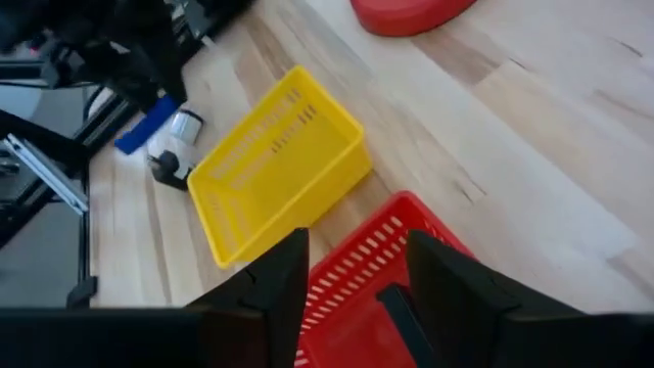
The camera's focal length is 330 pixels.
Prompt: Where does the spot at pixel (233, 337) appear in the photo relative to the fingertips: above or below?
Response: Below.

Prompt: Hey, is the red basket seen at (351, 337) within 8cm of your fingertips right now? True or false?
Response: False.

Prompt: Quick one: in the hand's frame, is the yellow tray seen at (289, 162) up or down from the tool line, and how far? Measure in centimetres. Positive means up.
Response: -4

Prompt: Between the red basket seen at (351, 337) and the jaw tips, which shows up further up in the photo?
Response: The jaw tips.

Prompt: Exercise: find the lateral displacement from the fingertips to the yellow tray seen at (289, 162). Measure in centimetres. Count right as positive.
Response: -5

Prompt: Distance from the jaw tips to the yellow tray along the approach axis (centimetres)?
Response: 23

